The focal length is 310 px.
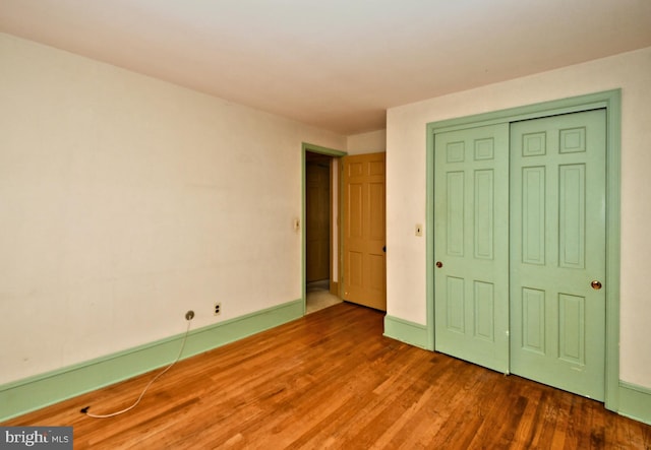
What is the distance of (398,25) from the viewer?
6.04 ft

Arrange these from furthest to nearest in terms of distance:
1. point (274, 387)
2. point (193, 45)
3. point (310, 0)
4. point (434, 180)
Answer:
point (434, 180) → point (274, 387) → point (193, 45) → point (310, 0)

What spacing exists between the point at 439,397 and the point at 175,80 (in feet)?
11.0

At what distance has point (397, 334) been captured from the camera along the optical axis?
3.34 metres

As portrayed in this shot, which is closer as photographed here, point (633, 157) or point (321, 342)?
point (633, 157)

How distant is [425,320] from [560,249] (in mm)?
1344

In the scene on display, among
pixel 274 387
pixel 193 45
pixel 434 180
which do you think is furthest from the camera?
pixel 434 180

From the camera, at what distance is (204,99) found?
3.00 metres

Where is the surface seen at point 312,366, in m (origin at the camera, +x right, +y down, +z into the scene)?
(-0.11, 1.26, 2.78)

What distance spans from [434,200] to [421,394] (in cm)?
174

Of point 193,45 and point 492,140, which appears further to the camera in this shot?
point 492,140

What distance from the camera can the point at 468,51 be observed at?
2141 millimetres

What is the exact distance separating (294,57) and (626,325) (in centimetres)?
300

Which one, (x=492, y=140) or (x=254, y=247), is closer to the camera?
(x=492, y=140)

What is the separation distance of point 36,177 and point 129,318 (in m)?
1.24

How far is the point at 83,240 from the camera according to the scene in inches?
91.7

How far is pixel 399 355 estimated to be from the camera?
300cm

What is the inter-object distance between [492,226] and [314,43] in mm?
2086

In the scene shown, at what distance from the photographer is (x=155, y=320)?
8.89 ft

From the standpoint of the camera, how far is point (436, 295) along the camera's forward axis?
3.10 metres

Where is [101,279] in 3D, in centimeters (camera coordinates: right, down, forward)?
(-174, 43, 241)

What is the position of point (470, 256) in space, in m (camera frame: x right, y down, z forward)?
(1.35, 0.29, 2.89)

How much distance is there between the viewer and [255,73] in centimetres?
251
